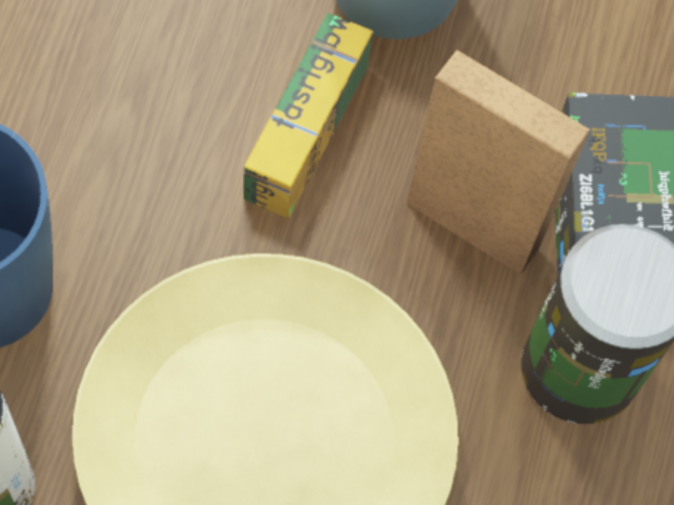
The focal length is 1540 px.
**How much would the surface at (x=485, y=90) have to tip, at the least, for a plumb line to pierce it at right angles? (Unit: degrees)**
around 0 deg

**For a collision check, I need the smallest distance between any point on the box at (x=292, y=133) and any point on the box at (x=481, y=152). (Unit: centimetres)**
around 5.8 centimeters

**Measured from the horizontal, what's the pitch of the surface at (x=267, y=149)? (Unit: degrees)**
around 0 deg

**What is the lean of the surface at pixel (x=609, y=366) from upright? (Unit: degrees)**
around 0 deg

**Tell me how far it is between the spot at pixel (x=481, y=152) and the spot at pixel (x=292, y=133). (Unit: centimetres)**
around 12.0 centimeters

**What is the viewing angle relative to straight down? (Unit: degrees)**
around 26 deg

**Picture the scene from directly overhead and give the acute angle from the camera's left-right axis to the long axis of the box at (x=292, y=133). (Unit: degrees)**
around 66 deg

